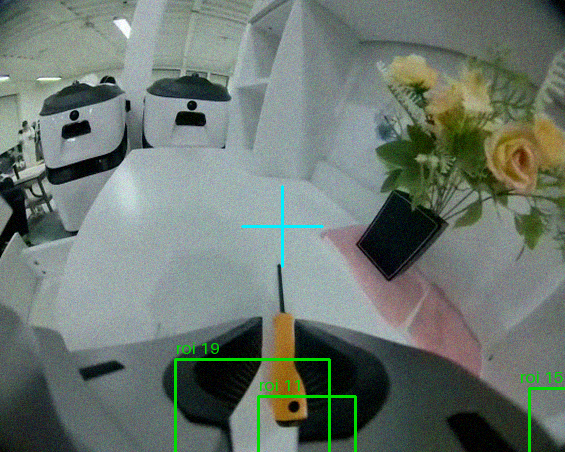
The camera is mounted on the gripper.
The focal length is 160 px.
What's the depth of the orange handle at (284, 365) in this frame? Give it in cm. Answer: 11.2
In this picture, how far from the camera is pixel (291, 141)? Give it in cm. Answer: 45.0
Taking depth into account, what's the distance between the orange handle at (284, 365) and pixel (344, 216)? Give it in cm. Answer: 37.0
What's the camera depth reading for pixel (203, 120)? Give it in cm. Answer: 80.7
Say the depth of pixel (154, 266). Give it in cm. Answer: 15.9
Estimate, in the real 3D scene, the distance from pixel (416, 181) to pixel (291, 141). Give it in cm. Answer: 38.7
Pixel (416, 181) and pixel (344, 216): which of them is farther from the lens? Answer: pixel (344, 216)
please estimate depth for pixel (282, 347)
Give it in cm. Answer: 12.2
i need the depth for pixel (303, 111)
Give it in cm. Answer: 40.5
